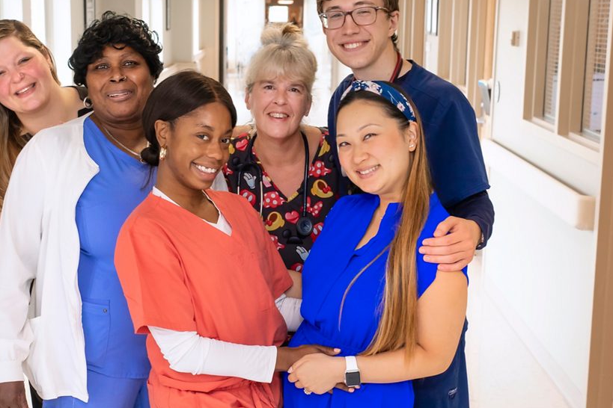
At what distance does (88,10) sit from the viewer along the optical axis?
8.58 m

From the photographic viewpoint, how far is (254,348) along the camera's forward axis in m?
1.91

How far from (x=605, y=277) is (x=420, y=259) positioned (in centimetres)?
229

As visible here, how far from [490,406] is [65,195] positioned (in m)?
2.74

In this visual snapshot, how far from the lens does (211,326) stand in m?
1.92

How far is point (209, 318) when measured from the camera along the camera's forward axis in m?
1.91

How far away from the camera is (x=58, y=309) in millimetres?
2092

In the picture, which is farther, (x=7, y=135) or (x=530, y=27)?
(x=530, y=27)

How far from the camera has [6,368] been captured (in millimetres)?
2138

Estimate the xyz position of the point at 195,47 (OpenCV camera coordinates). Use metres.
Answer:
(-2.34, -3.31, 19.10)

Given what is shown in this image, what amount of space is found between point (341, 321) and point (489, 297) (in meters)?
4.25

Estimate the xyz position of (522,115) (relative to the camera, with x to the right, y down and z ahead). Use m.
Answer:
(1.29, -0.53, 5.54)

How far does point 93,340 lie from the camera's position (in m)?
2.13

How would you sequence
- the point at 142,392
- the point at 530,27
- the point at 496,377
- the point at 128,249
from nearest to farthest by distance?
the point at 128,249, the point at 142,392, the point at 496,377, the point at 530,27

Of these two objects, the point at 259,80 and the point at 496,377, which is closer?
the point at 259,80

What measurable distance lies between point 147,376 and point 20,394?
319 millimetres

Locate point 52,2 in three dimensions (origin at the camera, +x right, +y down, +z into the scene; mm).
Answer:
(-2212, -1754, 7800)

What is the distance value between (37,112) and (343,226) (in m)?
1.02

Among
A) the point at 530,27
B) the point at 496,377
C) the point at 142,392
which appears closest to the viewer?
the point at 142,392

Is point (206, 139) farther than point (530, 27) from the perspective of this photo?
No

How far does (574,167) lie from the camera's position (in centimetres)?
446

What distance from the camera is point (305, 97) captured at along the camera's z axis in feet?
7.63

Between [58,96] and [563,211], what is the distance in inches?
98.4
